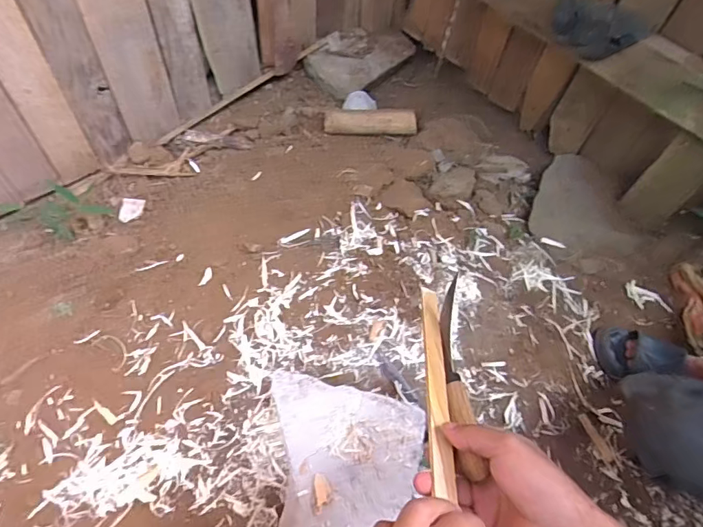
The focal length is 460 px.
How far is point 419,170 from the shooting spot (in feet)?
3.536

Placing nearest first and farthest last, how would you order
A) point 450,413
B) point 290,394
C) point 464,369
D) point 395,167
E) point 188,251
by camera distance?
point 450,413 < point 290,394 < point 464,369 < point 188,251 < point 395,167

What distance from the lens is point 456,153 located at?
113.1 cm

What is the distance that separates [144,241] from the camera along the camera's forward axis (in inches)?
38.78

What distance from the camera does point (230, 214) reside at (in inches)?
40.77

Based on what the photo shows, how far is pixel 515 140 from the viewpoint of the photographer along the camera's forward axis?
1.262 metres

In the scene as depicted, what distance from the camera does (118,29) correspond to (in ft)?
2.921

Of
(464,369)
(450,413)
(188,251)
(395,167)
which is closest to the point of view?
(450,413)

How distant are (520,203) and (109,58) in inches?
36.88

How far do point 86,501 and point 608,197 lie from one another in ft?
3.772

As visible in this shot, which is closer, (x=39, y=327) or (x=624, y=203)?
(x=39, y=327)

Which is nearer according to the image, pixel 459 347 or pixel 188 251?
pixel 459 347

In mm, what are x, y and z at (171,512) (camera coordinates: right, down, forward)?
(-249, 345, 641)

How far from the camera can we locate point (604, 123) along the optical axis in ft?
3.283

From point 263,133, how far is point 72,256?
1.686 ft

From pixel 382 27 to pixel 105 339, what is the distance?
3.687ft

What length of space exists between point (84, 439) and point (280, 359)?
330 millimetres

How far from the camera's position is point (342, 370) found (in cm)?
74.5

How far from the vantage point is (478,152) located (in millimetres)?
1182

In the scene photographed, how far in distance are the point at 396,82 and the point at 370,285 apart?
72.4cm

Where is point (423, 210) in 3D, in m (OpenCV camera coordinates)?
(0.160, -0.118, 1.029)

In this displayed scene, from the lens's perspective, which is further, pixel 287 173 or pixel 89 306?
pixel 287 173

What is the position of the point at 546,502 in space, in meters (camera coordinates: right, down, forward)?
(0.128, 0.157, 0.304)
